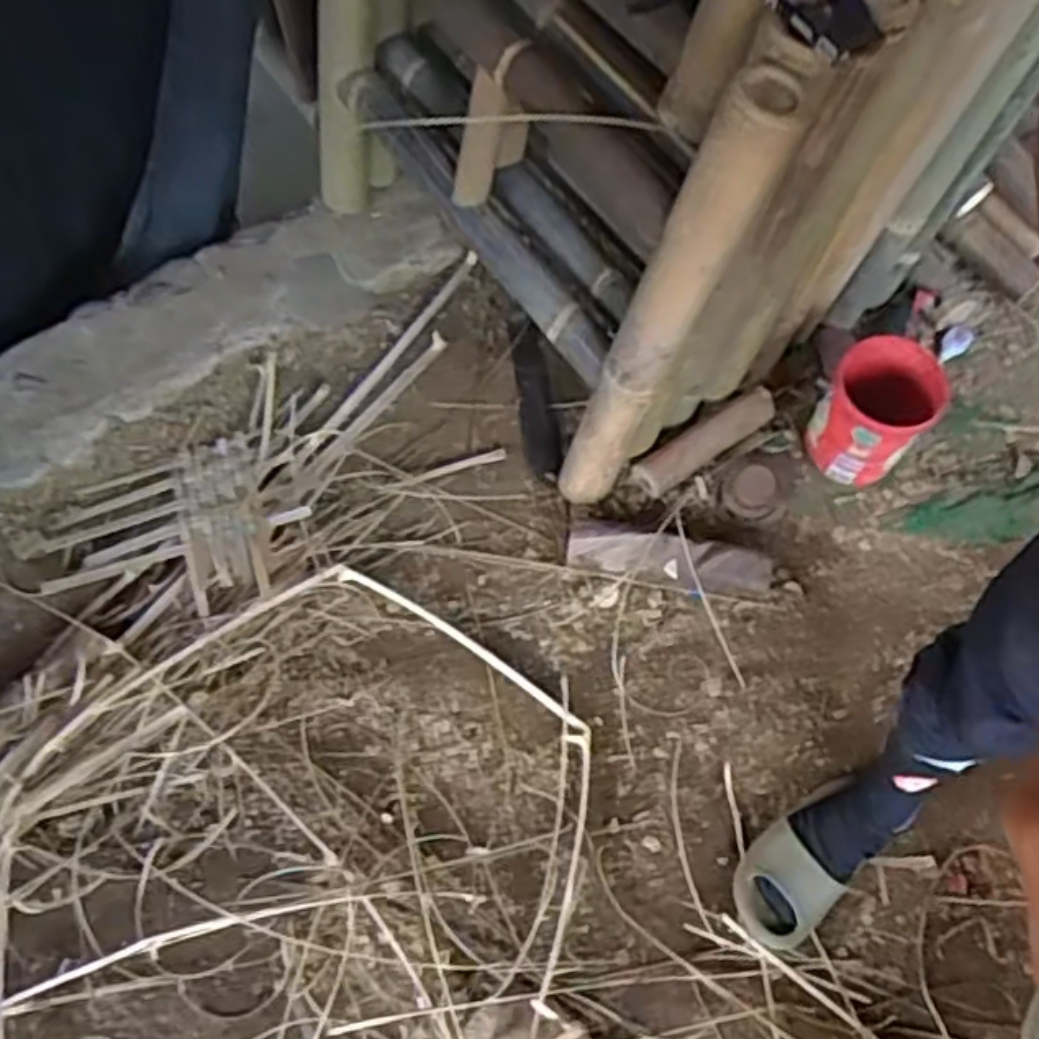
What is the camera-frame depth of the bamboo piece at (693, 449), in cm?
133.2
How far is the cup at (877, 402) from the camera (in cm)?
127.6
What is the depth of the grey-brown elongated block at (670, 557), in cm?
127.7
